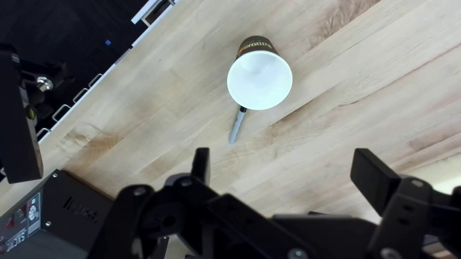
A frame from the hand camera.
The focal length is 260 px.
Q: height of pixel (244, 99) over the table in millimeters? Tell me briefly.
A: It's 97 mm up.
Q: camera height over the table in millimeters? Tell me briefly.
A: The camera is at 434 mm.
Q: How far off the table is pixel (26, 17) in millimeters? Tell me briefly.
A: Its height is 0 mm.
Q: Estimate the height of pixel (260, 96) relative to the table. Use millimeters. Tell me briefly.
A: It's 80 mm up.
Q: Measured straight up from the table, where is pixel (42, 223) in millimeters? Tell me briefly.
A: It's 129 mm up.
